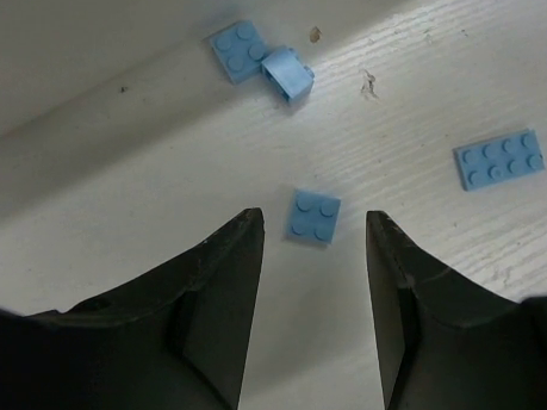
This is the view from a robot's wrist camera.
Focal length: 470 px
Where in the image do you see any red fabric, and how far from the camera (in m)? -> The camera can't see the red fabric from here.
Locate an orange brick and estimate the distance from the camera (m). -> I don't see an orange brick.
Tell me the width of the small square brick at 314,216 in the real world. -> 0.016 metres.
Find a flat square brick. Give the pixel, then the depth in m. -> 238,50, 0.158 metres
